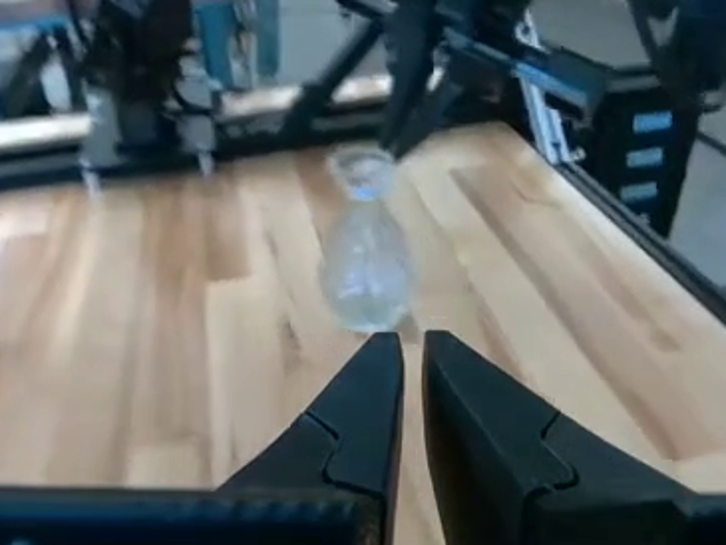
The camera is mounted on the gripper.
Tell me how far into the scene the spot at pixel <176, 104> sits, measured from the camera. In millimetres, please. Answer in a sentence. In camera coordinates, the spot at pixel <176, 104> has a depth of 655 millimetres.
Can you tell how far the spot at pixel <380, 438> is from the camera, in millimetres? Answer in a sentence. The spot at pixel <380, 438> has a depth from the camera of 68 millimetres.
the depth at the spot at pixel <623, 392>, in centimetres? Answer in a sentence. In camera coordinates, the spot at pixel <623, 392> has a depth of 36.3 centimetres.
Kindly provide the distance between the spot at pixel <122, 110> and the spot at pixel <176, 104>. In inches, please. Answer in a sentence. Between the spot at pixel <122, 110> and the spot at pixel <176, 104>, the distance is 2.6 inches.
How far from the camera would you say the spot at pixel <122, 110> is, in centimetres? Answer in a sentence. The estimated depth of the spot at pixel <122, 110> from the camera is 60.1 centimetres.
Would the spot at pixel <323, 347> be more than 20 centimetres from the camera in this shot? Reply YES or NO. YES
